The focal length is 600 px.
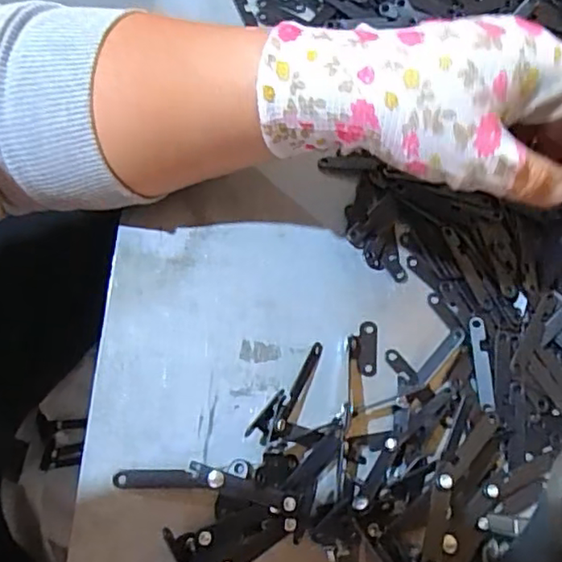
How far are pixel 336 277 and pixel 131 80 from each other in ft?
0.480

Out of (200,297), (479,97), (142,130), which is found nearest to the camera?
(479,97)

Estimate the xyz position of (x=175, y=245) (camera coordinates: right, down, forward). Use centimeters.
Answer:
(-5.7, -1.9, 32.4)

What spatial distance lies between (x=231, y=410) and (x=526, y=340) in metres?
0.167

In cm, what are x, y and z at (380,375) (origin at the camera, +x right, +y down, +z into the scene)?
(5.3, 5.1, 32.2)

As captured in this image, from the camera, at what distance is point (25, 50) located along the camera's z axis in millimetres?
279

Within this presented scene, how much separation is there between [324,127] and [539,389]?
0.187 metres

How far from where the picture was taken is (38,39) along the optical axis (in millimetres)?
280

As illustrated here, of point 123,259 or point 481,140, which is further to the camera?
point 123,259

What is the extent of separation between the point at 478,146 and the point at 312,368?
5.48 inches

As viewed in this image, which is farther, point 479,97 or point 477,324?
point 477,324

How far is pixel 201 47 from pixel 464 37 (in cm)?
11.2

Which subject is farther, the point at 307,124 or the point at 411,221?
the point at 411,221

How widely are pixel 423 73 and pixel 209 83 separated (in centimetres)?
9.1

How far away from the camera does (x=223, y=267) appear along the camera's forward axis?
323mm

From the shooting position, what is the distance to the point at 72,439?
585 mm

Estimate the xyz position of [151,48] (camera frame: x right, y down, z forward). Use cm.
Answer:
(-5.8, -10.5, 27.1)

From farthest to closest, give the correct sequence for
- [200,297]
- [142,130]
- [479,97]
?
[200,297], [142,130], [479,97]

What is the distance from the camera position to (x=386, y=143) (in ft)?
0.815

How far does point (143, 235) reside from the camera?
1.059ft

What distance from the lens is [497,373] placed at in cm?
32.5

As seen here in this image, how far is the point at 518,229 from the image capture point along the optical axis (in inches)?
13.43

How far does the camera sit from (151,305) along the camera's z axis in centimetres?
31.0
